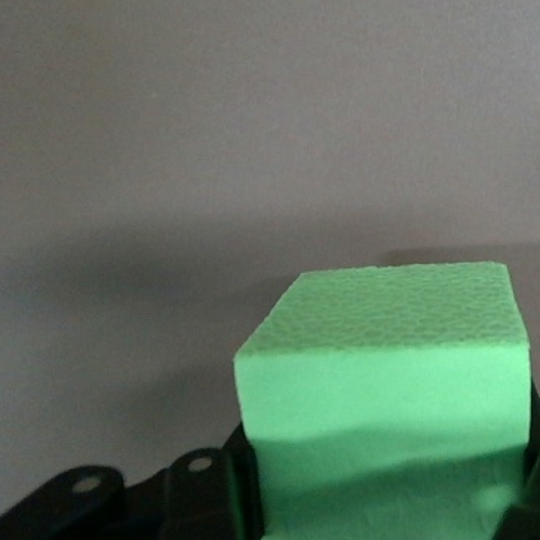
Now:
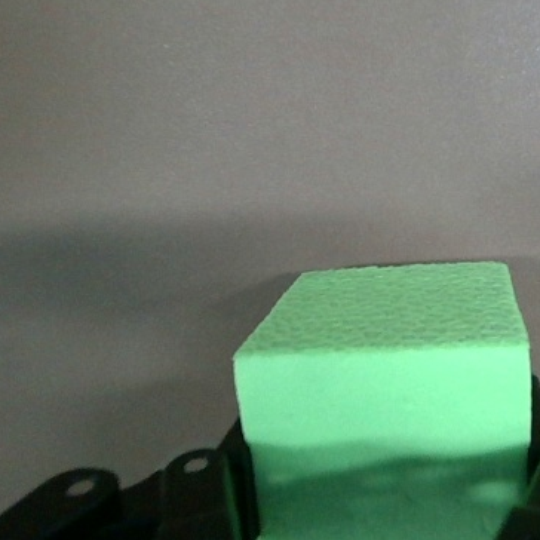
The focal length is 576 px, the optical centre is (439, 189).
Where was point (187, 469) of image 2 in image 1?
on the gripper
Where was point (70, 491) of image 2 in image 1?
on the gripper
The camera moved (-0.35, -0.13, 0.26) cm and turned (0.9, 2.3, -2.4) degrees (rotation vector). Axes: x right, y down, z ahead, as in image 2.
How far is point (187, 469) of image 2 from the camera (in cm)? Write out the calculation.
In image 1: it moves with the camera, so can't triangulate
Depth: about 11.0 cm
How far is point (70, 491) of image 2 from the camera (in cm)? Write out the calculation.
In image 1: it moves with the camera, so can't triangulate
Depth: about 10.1 cm
